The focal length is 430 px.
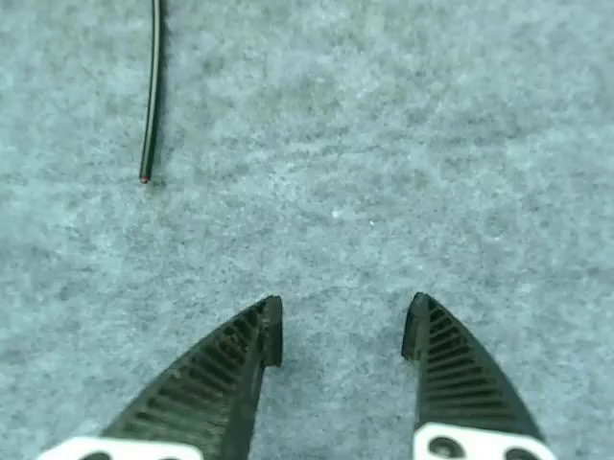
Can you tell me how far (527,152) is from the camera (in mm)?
128

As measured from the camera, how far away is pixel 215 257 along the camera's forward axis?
0.131 meters

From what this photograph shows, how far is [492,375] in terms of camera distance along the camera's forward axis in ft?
0.297

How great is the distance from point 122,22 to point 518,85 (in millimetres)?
125

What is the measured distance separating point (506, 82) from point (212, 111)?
0.293 ft

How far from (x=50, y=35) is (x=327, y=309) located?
12.4 cm

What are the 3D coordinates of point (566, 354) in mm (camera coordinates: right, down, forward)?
(71, 35, 124)

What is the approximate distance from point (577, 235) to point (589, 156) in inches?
0.93

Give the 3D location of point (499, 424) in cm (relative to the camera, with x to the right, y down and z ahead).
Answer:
(3.3, 3.5, 7.9)

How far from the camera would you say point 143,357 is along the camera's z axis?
0.427ft

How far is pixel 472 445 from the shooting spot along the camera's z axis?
0.240 ft

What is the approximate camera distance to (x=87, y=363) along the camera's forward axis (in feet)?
0.429

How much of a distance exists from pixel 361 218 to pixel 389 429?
0.203ft

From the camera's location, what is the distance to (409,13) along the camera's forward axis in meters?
0.133

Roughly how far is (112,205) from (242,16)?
0.234 feet

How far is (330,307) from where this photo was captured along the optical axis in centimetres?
12.8

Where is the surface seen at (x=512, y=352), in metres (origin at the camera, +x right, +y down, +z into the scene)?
(0.056, 0.035, 0.125)

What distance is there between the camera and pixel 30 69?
13.8 cm
